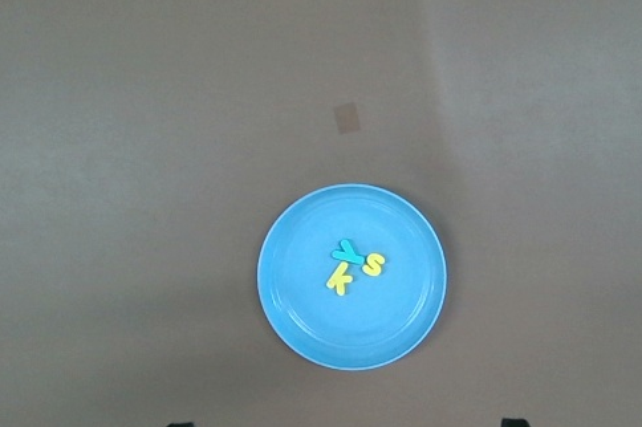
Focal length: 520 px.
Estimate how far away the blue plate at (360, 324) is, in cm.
54.5
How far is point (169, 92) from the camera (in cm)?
54.4
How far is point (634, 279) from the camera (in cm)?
56.0
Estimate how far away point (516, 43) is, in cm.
53.7
